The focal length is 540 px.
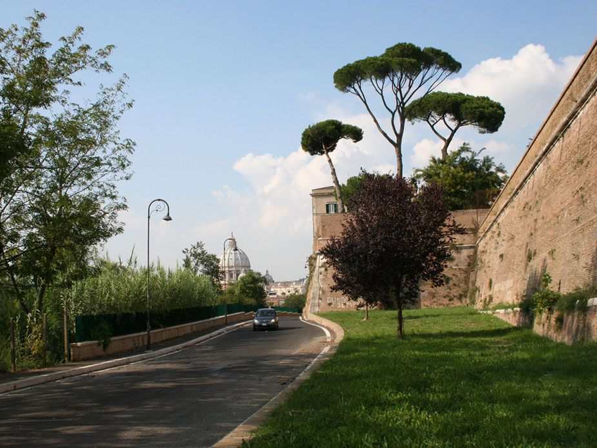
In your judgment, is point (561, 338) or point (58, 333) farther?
point (58, 333)

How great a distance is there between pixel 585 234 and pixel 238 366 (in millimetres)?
9752

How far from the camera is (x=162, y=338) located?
88.4 ft

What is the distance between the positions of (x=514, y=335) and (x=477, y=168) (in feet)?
131

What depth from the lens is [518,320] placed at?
1826cm

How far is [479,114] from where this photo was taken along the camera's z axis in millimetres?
48470

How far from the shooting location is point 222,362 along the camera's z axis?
16.3m

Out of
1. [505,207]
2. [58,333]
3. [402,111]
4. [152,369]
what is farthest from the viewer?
[402,111]

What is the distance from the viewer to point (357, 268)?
731 inches

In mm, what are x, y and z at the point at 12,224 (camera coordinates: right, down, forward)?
(-7948, 9, 14826)

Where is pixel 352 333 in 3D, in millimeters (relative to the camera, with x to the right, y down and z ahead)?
(2253, 4577, 22579)

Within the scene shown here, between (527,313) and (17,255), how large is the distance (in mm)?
15233

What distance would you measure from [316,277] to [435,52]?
72.4 ft

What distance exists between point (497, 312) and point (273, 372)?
13.9 m

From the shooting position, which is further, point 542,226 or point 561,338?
point 542,226

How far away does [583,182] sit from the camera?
14.7 m

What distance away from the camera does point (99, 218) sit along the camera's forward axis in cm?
1684

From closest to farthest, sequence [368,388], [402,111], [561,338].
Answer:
[368,388], [561,338], [402,111]

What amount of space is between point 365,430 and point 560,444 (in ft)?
6.79

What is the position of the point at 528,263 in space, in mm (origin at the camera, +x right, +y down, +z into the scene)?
(8467, 1457, 19895)

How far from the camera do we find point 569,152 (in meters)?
16.8

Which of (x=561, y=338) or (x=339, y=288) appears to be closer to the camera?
(x=561, y=338)

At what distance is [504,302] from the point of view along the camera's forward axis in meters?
23.9
